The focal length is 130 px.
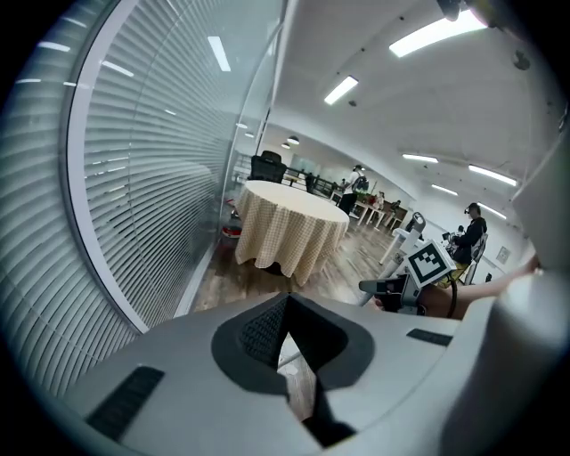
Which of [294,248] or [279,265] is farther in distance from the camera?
[279,265]

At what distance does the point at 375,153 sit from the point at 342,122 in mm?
1517

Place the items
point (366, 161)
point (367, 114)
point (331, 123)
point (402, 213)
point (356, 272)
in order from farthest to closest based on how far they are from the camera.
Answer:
point (402, 213)
point (366, 161)
point (331, 123)
point (367, 114)
point (356, 272)

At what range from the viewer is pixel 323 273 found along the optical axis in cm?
150.2

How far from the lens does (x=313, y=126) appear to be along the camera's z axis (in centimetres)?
355.6

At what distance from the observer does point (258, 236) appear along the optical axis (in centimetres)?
91.2

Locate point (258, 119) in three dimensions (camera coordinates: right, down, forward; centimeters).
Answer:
(-43.7, -169.7, 179.2)

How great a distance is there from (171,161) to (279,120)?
4.284 m

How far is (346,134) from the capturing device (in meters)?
3.556

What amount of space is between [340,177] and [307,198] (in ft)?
14.278

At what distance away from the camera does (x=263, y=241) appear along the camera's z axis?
2.826ft

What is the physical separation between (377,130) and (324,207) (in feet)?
13.695

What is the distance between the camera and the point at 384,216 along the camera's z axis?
486.3cm

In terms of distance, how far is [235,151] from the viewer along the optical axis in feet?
3.705

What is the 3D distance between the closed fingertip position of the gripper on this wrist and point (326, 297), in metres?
1.299

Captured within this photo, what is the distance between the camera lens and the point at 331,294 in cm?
123.6

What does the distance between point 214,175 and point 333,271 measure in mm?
1620

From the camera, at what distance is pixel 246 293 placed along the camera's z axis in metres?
0.979

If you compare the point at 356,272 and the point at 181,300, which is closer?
the point at 181,300

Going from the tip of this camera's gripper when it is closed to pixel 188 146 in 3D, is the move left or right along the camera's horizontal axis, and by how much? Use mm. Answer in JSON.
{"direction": "left", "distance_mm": 411}

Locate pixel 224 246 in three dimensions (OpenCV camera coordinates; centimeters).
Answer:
(-67.4, 21.4, 140.1)

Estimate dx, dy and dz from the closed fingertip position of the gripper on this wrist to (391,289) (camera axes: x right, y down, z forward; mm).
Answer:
(194, 68, 98)

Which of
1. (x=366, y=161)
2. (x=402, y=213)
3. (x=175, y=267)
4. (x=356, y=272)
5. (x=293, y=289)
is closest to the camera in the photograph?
(x=175, y=267)

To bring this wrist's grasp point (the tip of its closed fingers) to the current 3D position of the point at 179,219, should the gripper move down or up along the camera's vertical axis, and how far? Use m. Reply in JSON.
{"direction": "up", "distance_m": 0.088}

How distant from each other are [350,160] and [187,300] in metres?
5.655

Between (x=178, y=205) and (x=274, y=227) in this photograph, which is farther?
(x=274, y=227)

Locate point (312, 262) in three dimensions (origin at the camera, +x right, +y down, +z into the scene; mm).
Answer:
(184, 254, 940)
